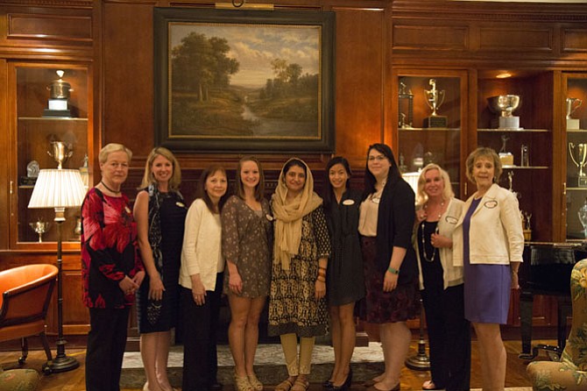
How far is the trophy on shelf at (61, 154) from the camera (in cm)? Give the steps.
Edge pixels: (71, 147), (57, 168)
Actual span ≈ 23.1 cm
Apparent span = sqrt((71 - 57)^2 + (168 - 147)^2) = 25 px
Focal length ≈ 520 px
Depth = focal length * actual span / apparent span = 520 * 23.1 / 25 = 480.5 cm
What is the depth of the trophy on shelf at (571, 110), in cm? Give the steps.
Edge pixels: (573, 97), (573, 130)
Actual span ≈ 32.0 cm
Apparent span = 130 - 97 = 33 px
Depth = focal length * actual span / apparent span = 520 * 32.0 / 33 = 504.2 cm
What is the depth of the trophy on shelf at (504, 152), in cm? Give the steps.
Edge pixels: (502, 135), (510, 166)
Actual span ≈ 31.4 cm
Apparent span = sqrt((510 - 502)^2 + (166 - 135)^2) = 32 px
Depth = focal length * actual span / apparent span = 520 * 31.4 / 32 = 510.2 cm
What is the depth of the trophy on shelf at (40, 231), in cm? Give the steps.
Edge pixels: (30, 221), (42, 242)
Actual span ≈ 21.4 cm
Apparent span = sqrt((42 - 30)^2 + (242 - 221)^2) = 24 px
Depth = focal length * actual span / apparent span = 520 * 21.4 / 24 = 463.7 cm
